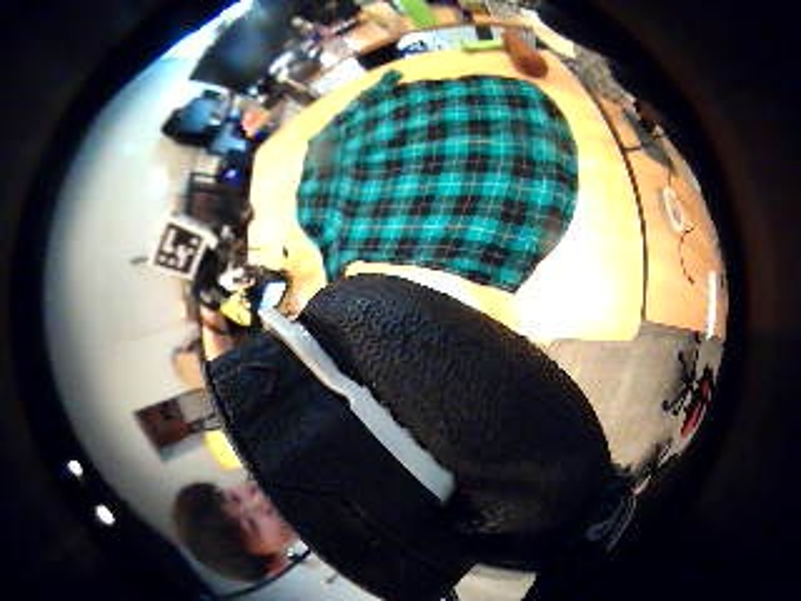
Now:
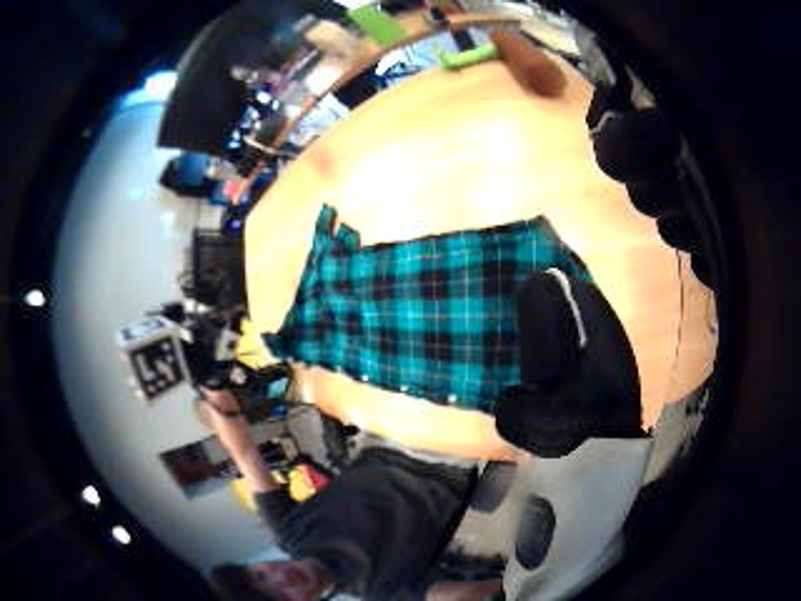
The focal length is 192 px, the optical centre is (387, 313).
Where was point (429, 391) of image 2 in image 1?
[435, 255]
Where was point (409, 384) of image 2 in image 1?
[418, 251]
